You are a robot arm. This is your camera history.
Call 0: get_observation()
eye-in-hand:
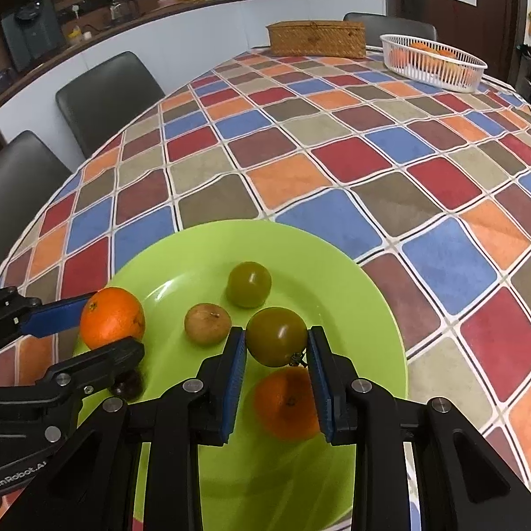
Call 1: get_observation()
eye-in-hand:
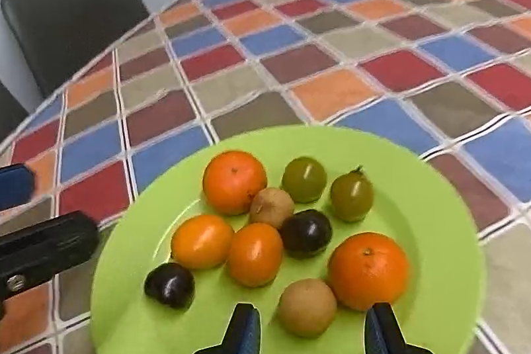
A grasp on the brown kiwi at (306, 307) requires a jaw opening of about 3.0cm.
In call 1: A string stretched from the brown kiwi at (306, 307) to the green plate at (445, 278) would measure 7.3cm.
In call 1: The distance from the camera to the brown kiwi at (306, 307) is 18.8cm.
